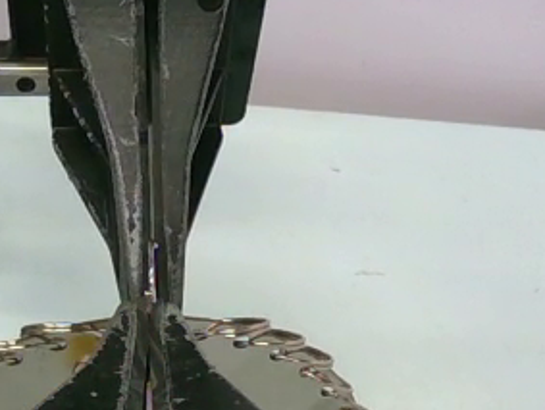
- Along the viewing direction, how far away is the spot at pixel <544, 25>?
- Approx. 34.2in
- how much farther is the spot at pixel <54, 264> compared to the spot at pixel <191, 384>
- Approx. 17.4in
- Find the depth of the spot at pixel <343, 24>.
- Approx. 32.0in
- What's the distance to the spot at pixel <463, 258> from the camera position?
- Approx. 26.4in
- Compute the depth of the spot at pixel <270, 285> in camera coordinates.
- Approx. 22.9in
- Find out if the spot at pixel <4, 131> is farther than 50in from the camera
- No
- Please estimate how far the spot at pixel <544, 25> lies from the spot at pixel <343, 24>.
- Approx. 8.8in
